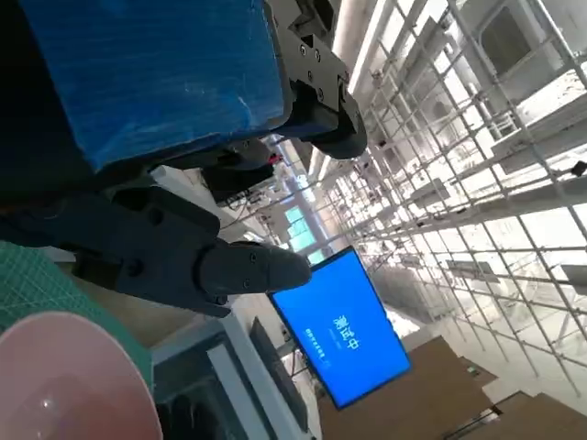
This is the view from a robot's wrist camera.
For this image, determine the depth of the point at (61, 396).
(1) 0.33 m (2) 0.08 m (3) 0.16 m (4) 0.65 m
1
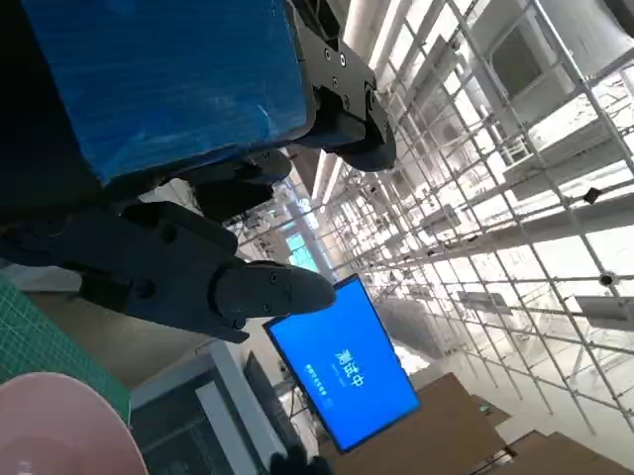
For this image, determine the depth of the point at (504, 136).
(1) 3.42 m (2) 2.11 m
1
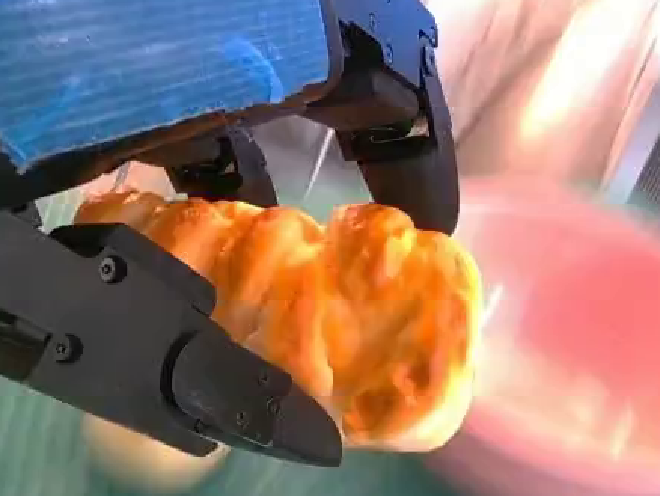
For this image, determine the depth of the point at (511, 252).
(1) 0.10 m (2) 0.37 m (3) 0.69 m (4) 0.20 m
2
